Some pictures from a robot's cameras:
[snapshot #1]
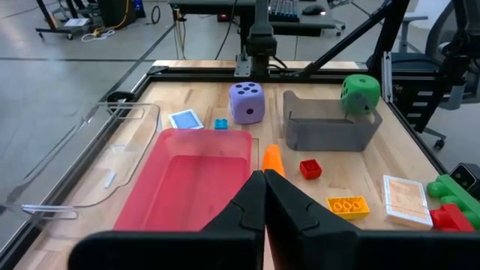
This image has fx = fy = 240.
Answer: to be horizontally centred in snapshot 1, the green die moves left.
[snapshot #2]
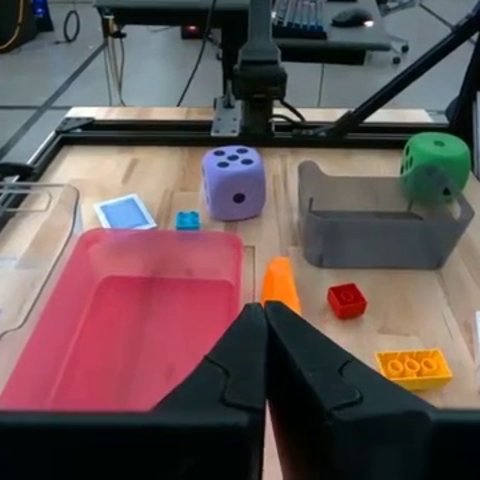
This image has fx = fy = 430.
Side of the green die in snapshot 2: right.
